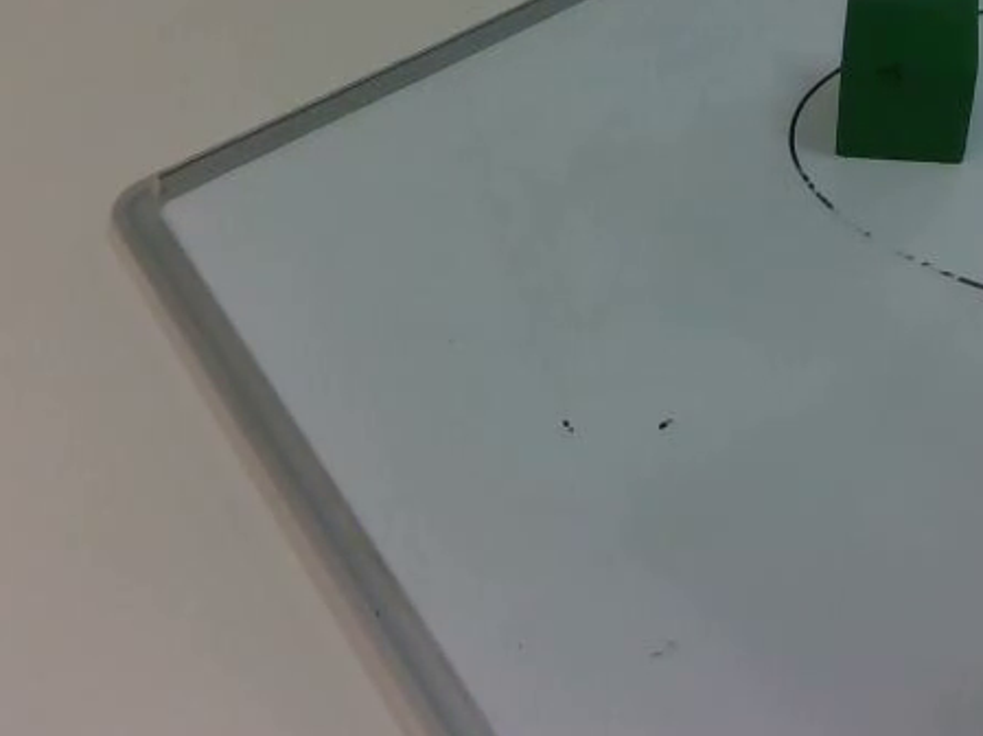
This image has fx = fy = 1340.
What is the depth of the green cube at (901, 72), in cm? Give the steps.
Actual size ~ 4.9 cm
Opposite edges: (841, 68), (974, 77)
Apparent size = sqrt((974 - 841)**2 + (77 - 68)**2) = 133 px
Distance from the camera = focal length * actual size / apparent size = 1340 * 4.9 / 133 = 49.4 cm
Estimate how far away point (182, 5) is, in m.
0.64
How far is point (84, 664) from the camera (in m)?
0.42
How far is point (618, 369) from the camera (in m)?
0.48
